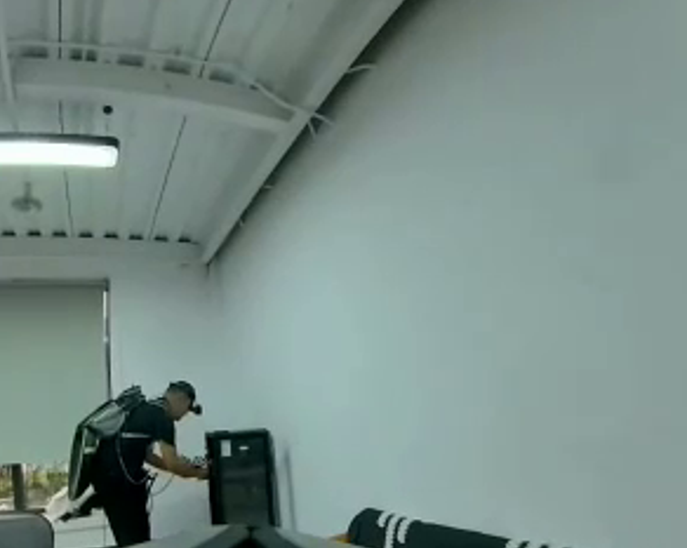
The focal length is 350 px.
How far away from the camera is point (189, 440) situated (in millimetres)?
2647

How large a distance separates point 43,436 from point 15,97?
2.64 m

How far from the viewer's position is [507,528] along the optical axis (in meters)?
0.95

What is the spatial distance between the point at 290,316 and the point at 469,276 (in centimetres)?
125.9

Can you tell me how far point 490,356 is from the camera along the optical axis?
3.791ft

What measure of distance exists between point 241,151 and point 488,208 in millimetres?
1742

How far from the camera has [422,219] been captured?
57.62 inches

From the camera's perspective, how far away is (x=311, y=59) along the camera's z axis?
1.82 metres

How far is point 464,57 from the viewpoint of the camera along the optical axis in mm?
1326

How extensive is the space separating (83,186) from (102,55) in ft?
3.82

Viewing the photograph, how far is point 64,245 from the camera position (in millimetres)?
2637

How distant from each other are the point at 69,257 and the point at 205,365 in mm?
1630

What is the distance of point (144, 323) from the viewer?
9.477 feet

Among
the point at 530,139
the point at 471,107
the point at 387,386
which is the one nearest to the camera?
the point at 530,139

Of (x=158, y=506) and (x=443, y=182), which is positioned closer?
(x=443, y=182)

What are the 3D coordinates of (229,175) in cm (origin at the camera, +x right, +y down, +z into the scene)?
(-81.4, -75.8, 259.3)

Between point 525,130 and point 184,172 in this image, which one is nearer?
point 525,130

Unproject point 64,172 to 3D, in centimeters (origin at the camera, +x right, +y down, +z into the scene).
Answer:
(-183.8, -80.3, 201.4)

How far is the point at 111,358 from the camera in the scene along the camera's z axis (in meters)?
2.61

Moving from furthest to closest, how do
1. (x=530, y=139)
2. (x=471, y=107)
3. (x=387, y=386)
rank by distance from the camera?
(x=387, y=386) > (x=471, y=107) > (x=530, y=139)

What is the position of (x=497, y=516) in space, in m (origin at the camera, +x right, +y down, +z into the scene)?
(0.546, 0.748, 0.992)

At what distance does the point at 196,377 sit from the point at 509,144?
2878 millimetres

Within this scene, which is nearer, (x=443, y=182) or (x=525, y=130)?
(x=525, y=130)
